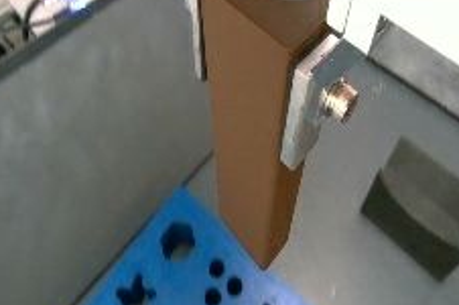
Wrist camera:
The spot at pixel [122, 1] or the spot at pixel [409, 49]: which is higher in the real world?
spot at pixel [122, 1]
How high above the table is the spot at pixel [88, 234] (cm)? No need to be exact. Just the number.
3
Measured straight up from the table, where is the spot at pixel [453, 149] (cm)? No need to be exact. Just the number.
0
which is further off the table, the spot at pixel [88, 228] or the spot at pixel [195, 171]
spot at pixel [88, 228]
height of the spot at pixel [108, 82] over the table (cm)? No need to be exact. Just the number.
11
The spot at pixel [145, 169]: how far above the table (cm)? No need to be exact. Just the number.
4
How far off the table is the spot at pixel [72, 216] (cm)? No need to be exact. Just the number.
5
